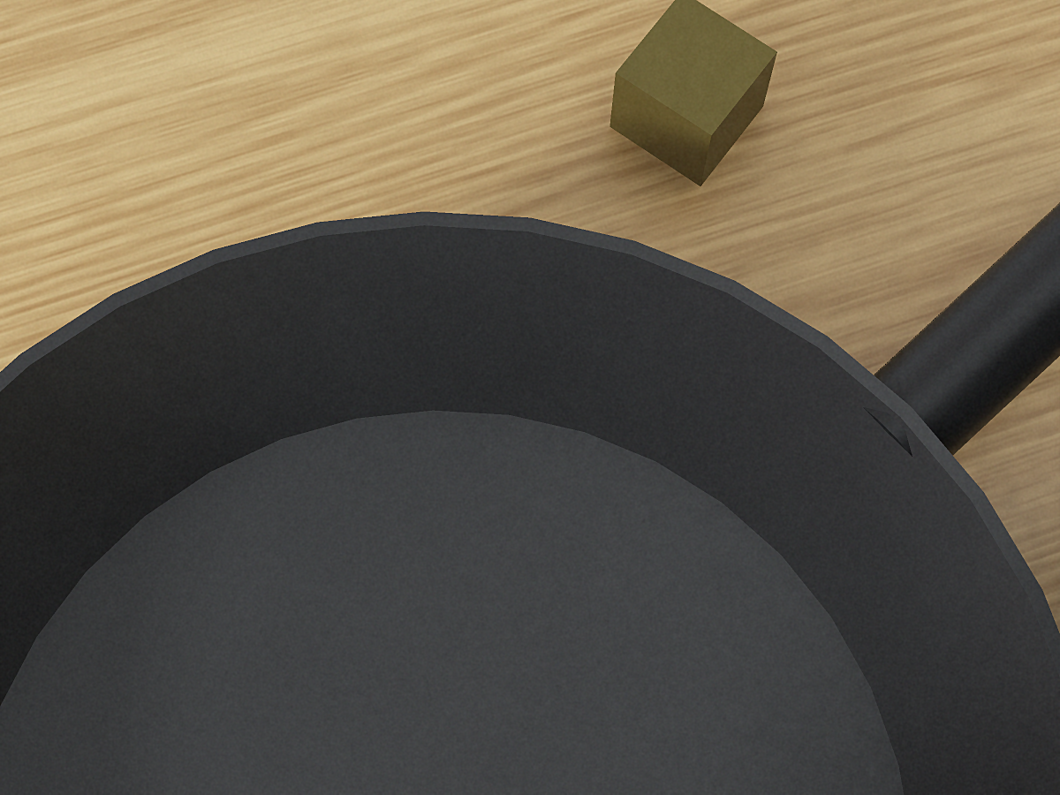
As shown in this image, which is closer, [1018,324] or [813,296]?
[1018,324]

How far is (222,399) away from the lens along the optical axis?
40.5cm

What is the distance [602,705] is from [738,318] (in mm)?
82

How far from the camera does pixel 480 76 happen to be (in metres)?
0.451

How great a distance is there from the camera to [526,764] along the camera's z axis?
395 millimetres

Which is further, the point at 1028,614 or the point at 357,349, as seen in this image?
the point at 357,349

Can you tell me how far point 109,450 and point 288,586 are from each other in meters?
0.045

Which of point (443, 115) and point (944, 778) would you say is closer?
point (944, 778)

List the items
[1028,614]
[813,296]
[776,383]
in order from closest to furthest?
1. [1028,614]
2. [776,383]
3. [813,296]

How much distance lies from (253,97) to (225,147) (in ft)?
0.045

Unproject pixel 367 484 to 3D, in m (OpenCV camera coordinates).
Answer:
(-0.034, 0.018, 0.414)

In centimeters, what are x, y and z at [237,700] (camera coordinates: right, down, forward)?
(-5.9, 6.1, 39.8)

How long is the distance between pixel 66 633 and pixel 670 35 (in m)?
0.178

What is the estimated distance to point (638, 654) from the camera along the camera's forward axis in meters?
0.402

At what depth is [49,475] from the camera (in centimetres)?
39.1

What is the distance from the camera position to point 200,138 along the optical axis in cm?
44.5

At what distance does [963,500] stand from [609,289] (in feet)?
0.261

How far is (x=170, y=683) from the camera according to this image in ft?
1.310

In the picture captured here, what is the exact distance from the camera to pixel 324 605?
15.95 inches

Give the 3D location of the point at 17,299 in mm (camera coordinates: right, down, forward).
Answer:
(-111, -21, 431)

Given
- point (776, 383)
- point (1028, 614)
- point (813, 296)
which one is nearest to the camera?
point (1028, 614)

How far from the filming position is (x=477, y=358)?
41.0cm

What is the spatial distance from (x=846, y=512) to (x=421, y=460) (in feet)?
0.290
